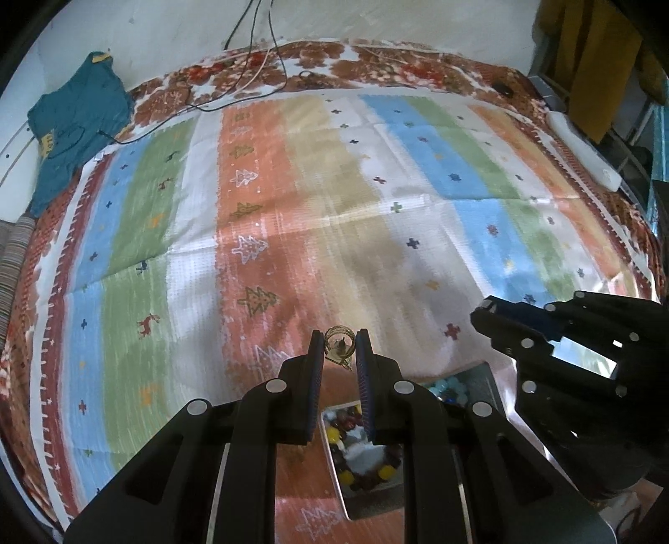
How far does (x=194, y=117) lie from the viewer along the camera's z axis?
1.423 feet

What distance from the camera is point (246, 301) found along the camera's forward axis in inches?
10.06

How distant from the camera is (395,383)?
0.079 m

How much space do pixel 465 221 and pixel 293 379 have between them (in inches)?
12.95

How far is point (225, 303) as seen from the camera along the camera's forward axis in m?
0.250

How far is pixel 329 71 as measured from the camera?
561 millimetres

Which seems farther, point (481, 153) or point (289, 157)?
point (481, 153)

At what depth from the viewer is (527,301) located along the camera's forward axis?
27.5 cm

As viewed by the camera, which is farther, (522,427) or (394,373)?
(522,427)

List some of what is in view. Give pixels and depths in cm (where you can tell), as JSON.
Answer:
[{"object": "small gold wire ornament", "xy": [338, 344]}, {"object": "metal tray", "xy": [359, 498]}, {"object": "striped cloth", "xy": [334, 209], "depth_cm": 32.1}, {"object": "teal shirt", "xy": [75, 121]}]

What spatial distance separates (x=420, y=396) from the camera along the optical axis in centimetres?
7.2

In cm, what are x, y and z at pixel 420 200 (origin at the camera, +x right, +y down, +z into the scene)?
(11.2, -10.4, 33.3)

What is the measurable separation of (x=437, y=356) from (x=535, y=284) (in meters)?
0.200

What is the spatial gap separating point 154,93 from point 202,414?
2.979 ft

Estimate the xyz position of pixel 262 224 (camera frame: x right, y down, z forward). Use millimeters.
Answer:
(-94, -63, 303)

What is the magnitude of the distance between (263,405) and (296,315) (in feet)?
0.617

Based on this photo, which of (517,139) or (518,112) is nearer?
(517,139)

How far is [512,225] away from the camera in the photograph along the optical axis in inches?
13.39
